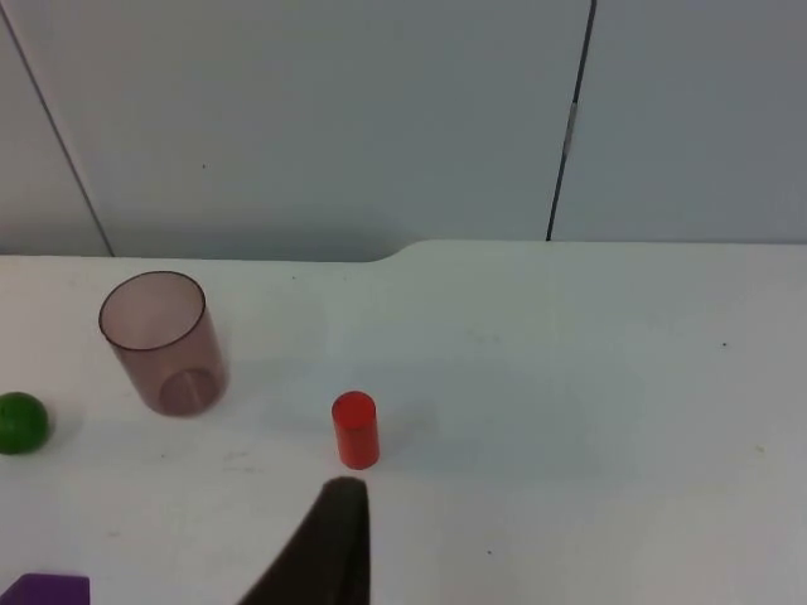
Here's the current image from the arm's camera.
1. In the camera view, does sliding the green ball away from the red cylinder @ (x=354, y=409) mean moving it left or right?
left
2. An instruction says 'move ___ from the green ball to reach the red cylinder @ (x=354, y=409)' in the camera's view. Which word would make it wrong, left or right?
left
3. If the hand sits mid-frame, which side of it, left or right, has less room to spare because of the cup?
left
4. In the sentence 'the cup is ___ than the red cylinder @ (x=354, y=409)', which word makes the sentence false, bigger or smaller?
smaller
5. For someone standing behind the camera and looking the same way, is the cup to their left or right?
left
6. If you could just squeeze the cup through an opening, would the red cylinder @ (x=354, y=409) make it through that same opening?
yes
